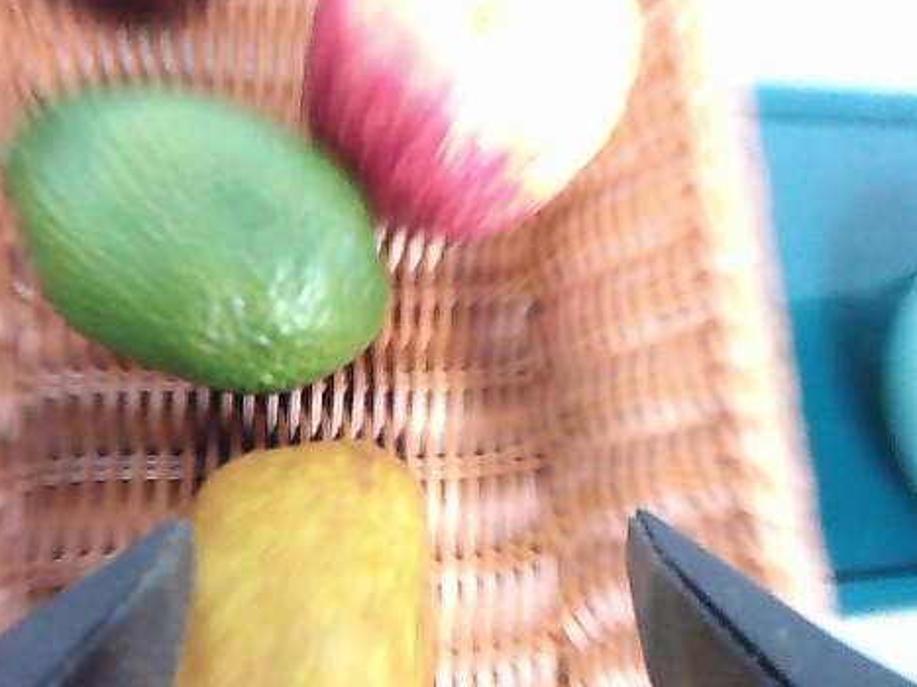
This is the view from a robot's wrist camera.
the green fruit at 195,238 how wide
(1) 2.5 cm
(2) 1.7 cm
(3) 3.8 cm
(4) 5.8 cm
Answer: 4
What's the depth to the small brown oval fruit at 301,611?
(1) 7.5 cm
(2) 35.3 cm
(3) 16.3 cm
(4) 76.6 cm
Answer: 3
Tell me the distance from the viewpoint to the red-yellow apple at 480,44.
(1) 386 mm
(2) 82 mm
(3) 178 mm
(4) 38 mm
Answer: 3
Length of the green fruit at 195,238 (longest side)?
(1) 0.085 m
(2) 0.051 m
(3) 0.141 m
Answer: 1
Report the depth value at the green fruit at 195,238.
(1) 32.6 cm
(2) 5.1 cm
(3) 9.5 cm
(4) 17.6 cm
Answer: 4
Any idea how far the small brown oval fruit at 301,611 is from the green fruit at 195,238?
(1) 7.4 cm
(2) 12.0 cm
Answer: 1
